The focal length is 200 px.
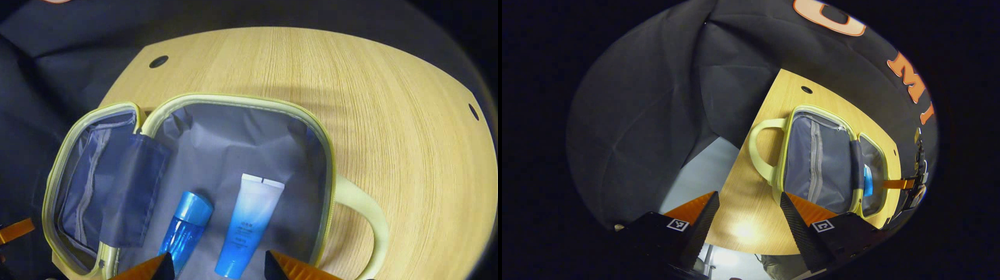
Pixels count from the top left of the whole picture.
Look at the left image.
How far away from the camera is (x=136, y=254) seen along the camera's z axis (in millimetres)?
169

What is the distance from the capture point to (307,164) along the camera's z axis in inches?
8.33

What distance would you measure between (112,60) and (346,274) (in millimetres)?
825

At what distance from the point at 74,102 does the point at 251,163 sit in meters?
0.664

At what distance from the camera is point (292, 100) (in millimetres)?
289

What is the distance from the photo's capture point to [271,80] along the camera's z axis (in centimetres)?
31.5

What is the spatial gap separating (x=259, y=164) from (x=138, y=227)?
0.173 meters

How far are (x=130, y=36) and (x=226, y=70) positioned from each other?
35.9 centimetres

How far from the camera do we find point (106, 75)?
517 mm

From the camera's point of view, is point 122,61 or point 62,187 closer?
point 62,187

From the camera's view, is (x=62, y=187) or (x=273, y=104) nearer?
(x=273, y=104)

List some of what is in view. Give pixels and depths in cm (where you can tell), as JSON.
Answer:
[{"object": "tube", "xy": [249, 224], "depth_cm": 18.6}, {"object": "desk", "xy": [405, 151]}, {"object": "suitcase", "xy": [212, 132], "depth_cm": 26.2}, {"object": "blue bottle", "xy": [185, 230], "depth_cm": 17.9}]

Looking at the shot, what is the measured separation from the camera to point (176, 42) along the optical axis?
455 millimetres

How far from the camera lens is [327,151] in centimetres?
16.7

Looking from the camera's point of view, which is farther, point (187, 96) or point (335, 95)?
point (335, 95)

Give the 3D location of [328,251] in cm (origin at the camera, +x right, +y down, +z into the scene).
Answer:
(10.4, 14.2, 18.2)

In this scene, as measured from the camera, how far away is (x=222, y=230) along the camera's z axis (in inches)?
7.80

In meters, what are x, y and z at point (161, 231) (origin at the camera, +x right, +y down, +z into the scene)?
(-0.107, 0.128, 0.199)
